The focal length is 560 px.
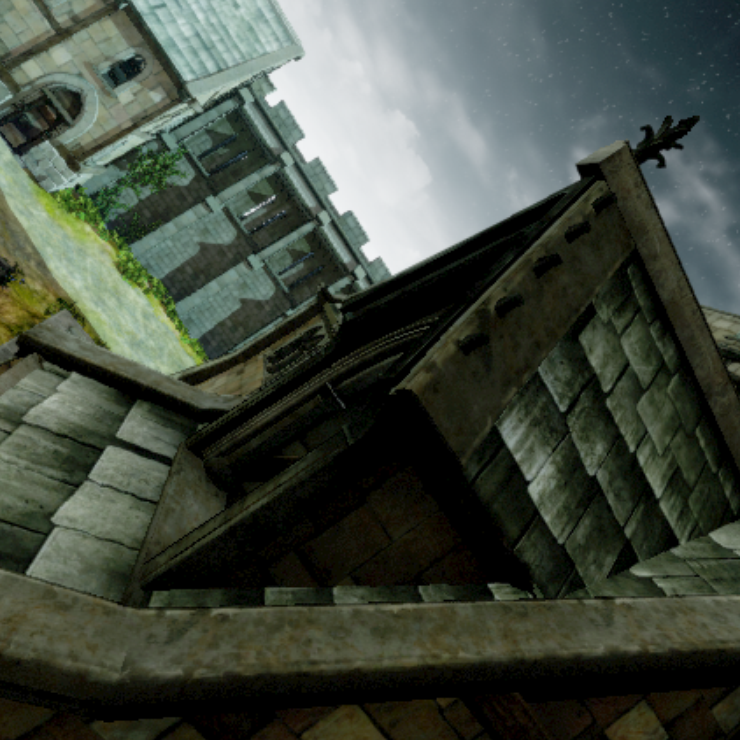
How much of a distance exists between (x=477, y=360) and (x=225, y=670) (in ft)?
8.41

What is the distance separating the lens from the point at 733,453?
6.40 m

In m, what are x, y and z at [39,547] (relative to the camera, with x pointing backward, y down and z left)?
(-4.41, 1.22, 2.33)

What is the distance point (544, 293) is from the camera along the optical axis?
4.68m

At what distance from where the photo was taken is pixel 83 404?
6.47 meters

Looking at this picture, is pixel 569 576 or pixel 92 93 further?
pixel 92 93

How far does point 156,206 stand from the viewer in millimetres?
29493

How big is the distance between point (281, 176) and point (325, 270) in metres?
5.75

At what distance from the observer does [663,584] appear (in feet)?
17.3

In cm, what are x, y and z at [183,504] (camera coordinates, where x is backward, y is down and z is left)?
(-575, 123, 176)

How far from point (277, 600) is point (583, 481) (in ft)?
9.06

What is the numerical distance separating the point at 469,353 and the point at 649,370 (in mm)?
2657

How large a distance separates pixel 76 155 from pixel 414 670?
1049 inches

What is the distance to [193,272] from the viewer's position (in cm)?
3081

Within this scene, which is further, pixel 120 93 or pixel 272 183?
pixel 272 183

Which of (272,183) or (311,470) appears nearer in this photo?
(311,470)

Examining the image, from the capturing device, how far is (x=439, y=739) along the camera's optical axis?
443 cm

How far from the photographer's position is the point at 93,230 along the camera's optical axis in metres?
26.5

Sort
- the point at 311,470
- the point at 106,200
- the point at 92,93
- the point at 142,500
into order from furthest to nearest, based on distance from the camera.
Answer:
the point at 106,200, the point at 92,93, the point at 142,500, the point at 311,470

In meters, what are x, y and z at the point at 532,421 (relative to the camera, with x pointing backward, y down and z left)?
(-4.73, 0.41, -1.39)

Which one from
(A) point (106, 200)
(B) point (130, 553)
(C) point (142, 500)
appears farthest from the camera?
(A) point (106, 200)

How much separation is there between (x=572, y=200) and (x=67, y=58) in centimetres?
2579

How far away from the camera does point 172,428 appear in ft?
22.8
